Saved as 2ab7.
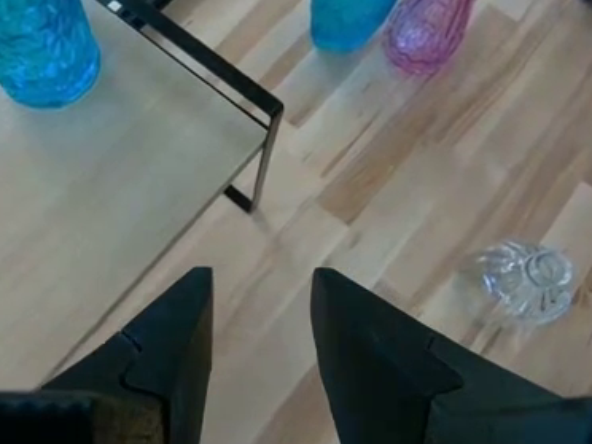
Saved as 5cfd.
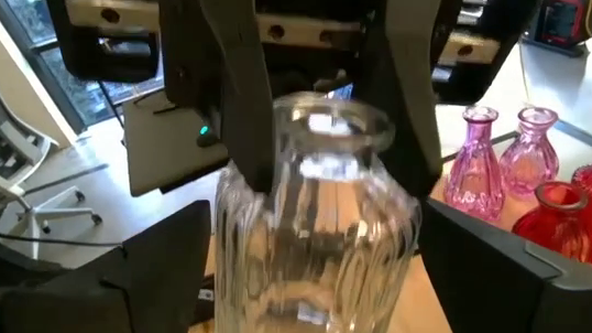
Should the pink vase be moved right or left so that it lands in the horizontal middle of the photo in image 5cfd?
Left.
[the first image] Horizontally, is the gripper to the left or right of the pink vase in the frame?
Left.
